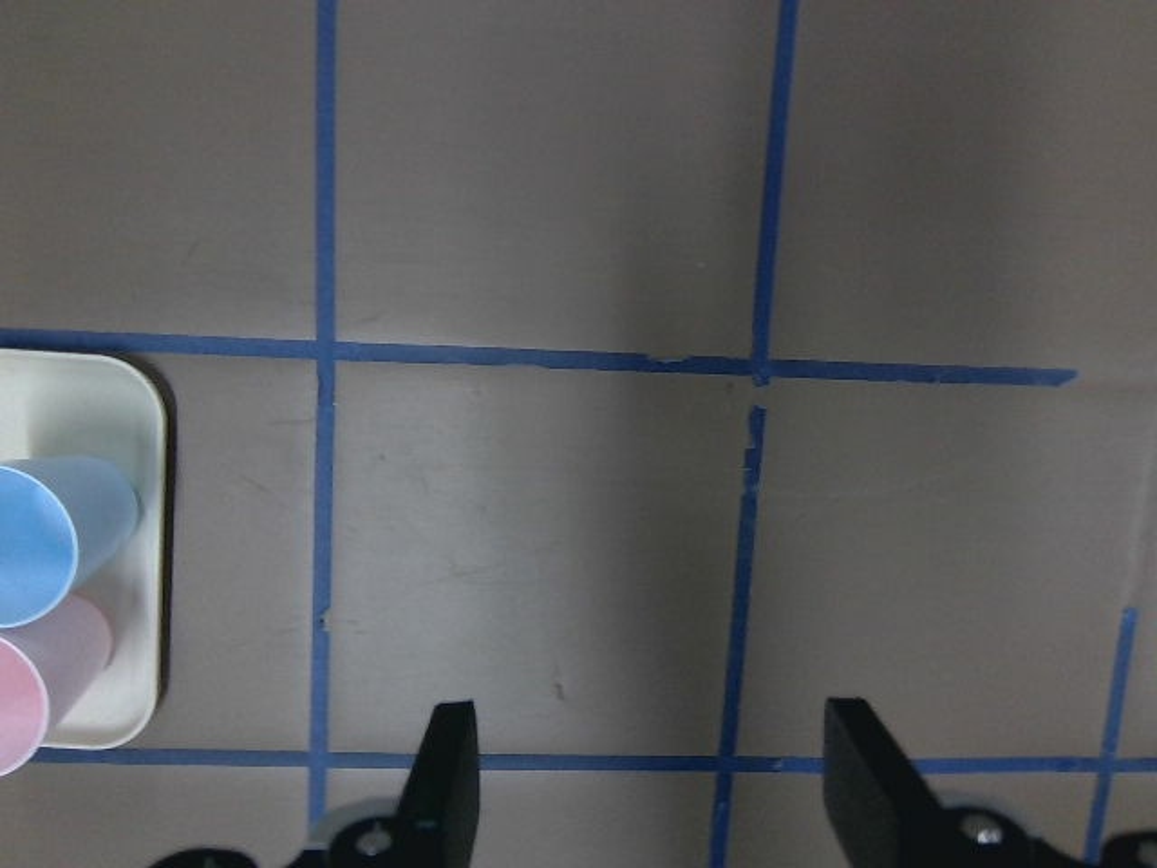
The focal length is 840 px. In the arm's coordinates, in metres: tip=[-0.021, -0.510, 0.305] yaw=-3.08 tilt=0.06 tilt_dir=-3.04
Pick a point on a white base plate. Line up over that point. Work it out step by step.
White base plate: at (69, 405)
Spot straight below the gripper: (573, 478)
Offset right in the image ~ -0.269 m
Offset up in the image ~ 0.048 m
Image right, in the arm's axes = (cos(yaw), sin(yaw)) = (cos(-3.08), sin(-3.08)) = (-0.998, -0.062)
Image up, in the arm's axes = (-sin(yaw), cos(yaw)) = (0.062, -0.998)
Move = offset right * image right + offset up * image up = -0.269 * (-0.998, -0.062) + 0.048 * (0.062, -0.998) = (0.271, -0.031) m
New position = tip + move = (-0.021, -0.510) + (0.271, -0.031) = (0.250, -0.541) m
Distance to move = sqrt(0.271**2 + (-0.031)**2) = 0.273 m
Lined up already (within 0.02 m)? 0.273 >= 0.02, so no
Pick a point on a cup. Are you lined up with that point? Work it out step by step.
Cup: at (69, 510)
Spot straight below the gripper: (573, 478)
Offset right in the image ~ -0.233 m
Offset up in the image ~ 0.004 m
Image right, in the arm's axes = (cos(yaw), sin(yaw)) = (cos(-3.08), sin(-3.08)) = (-0.998, -0.062)
Image up, in the arm's axes = (-sin(yaw), cos(yaw)) = (0.062, -0.998)
Move = offset right * image right + offset up * image up = -0.233 * (-0.998, -0.062) + 0.004 * (0.062, -0.998) = (0.233, 0.010) m
New position = tip + move = (-0.021, -0.510) + (0.233, 0.010) = (0.212, -0.500) m
Distance to move = sqrt(0.233**2 + 0.010**2) = 0.233 m
Lined up (within 0.02 m)? 0.233 >= 0.02, so no
